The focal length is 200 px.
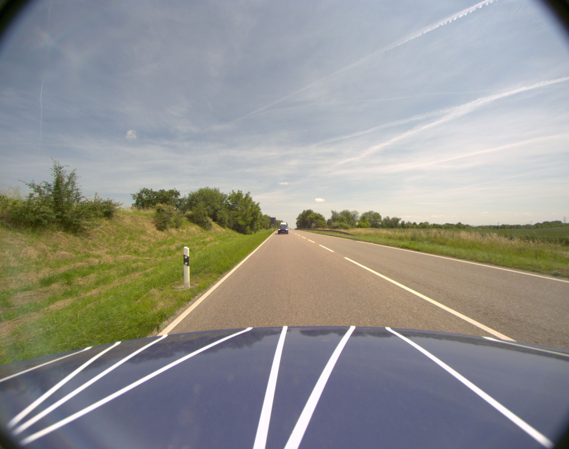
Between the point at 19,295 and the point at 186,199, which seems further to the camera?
the point at 186,199

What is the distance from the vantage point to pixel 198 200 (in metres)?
34.4

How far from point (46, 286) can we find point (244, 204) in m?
30.0

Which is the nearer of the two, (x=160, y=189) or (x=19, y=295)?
(x=19, y=295)

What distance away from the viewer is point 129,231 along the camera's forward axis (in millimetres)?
11302

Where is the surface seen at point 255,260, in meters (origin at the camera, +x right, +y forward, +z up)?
(-1.44, 9.57, -1.63)

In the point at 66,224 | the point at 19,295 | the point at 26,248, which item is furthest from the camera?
the point at 66,224

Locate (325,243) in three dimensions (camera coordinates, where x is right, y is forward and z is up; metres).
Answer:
(3.42, 17.29, -1.41)

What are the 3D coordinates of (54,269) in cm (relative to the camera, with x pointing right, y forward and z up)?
(-706, 610, -132)

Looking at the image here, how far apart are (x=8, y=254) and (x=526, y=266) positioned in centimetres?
1535

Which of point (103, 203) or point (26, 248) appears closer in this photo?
point (26, 248)

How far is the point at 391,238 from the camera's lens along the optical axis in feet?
55.5

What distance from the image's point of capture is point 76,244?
306 inches

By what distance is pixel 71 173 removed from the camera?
27.2 ft

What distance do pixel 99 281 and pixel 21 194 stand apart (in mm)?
8778

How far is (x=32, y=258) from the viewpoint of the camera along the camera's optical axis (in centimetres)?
604

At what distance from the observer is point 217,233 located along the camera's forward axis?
23.3m

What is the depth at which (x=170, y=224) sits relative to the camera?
14.4 m

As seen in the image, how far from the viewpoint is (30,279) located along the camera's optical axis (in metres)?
5.33

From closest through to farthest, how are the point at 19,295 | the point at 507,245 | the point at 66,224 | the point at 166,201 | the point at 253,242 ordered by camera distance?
the point at 19,295
the point at 66,224
the point at 507,245
the point at 253,242
the point at 166,201

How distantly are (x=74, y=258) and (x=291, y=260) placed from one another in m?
8.06

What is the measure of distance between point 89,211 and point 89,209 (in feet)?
0.60

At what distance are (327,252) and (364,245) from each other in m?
4.16
